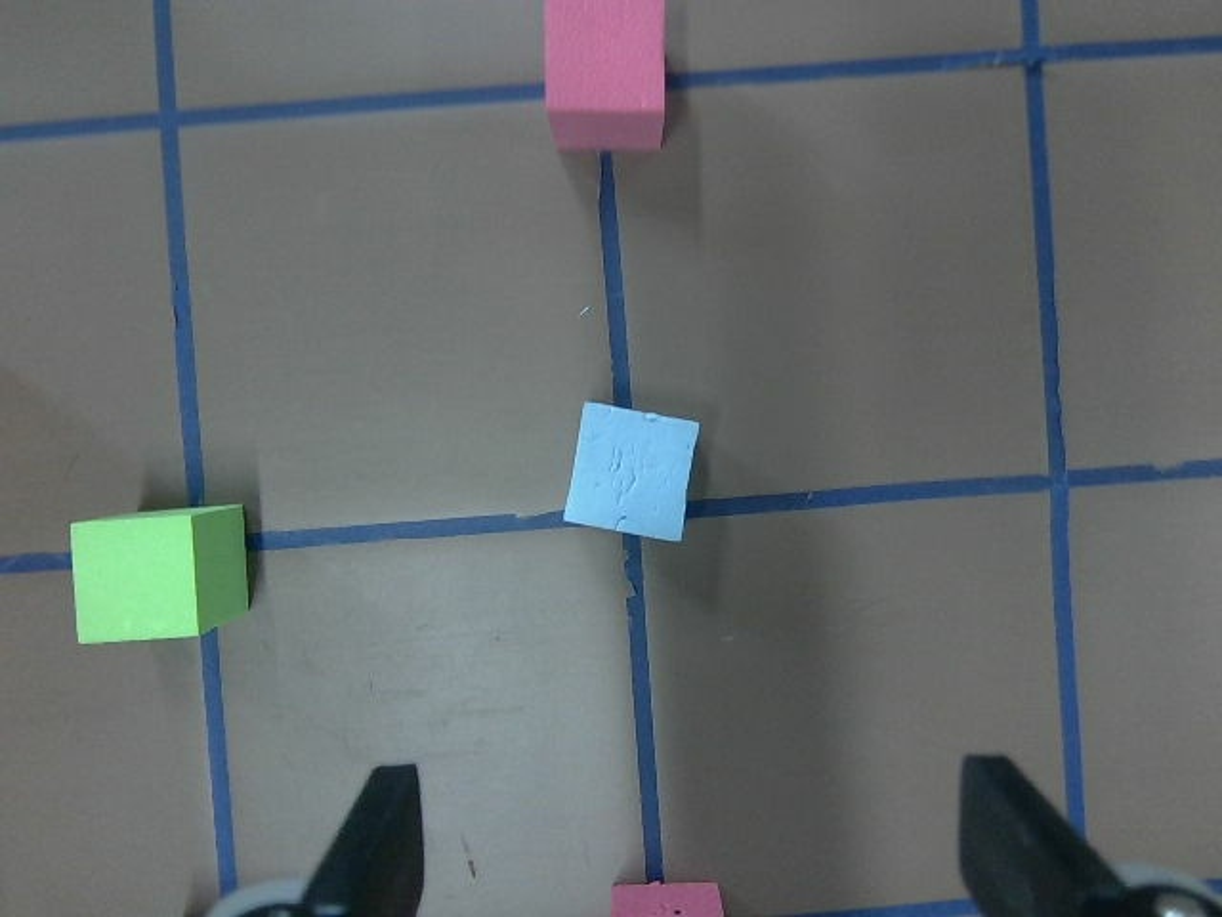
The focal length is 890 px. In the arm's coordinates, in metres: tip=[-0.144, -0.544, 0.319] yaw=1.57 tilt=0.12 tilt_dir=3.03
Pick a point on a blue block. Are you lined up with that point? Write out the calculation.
Blue block: pixel (634, 457)
Spot straight below the gripper: (636, 567)
Offset right in the image ~ -0.001 m
Offset up in the image ~ 0.061 m
Image right, in the arm's axes = (cos(yaw), sin(yaw)) = (cos(1.57), sin(1.57)) = (0.001, 1.000)
Image up, in the arm's axes = (-sin(yaw), cos(yaw)) = (-1.000, 0.001)
Move = offset right * image right + offset up * image up = -0.001 * (0.001, 1.000) + 0.061 * (-1.000, 0.001) = (-0.061, -0.001) m
New position = tip + move = (-0.144, -0.544) + (-0.061, -0.001) = (-0.205, -0.545) m
Distance to move = sqrt((-0.061)**2 + (-0.001)**2) = 0.061 m
Lined up (within 0.02 m)? 0.061 >= 0.02, so no
